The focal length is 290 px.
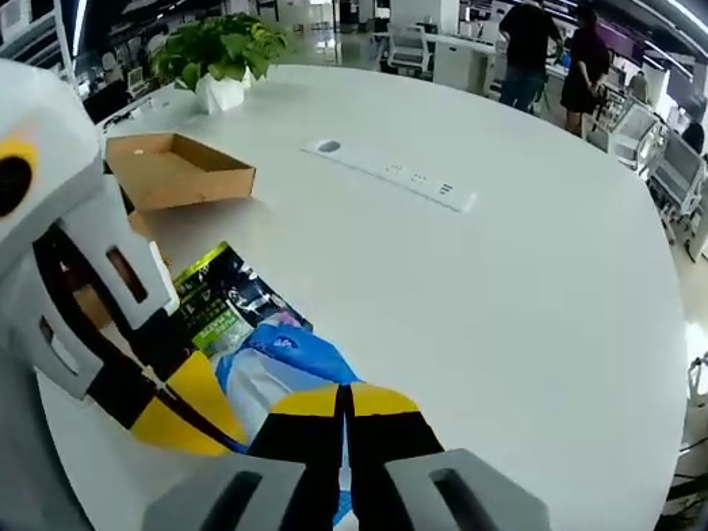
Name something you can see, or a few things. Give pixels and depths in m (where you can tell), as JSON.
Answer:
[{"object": "white table", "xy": [508, 293], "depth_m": 0.264}, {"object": "shoe box", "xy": [182, 170]}, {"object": "potted plant", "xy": [226, 54], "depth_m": 0.498}, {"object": "white power strip", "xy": [391, 172], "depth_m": 0.403}, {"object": "dark printed packet", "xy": [226, 304], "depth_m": 0.258}]

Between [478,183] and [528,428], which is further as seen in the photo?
[478,183]

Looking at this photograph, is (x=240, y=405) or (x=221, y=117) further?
(x=221, y=117)

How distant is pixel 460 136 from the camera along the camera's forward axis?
1.625 feet

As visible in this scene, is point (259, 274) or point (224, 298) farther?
point (259, 274)

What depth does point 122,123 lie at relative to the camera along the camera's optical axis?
812 millimetres

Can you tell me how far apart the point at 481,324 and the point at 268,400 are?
20.1 centimetres

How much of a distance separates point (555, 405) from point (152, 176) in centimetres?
55.1

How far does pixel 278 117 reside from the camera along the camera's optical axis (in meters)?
0.57

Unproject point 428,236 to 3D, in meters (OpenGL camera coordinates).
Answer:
(0.085, 0.033, -0.317)

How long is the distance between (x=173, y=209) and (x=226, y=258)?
172 mm

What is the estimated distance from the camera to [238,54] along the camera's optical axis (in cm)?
48.9

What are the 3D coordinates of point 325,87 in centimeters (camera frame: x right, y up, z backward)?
(-8.1, 53.0, -72.9)

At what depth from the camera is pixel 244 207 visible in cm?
35.8

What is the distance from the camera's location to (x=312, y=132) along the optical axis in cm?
50.5

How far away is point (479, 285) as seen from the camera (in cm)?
27.1

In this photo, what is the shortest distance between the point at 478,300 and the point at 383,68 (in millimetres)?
3674

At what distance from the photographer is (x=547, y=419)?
178mm
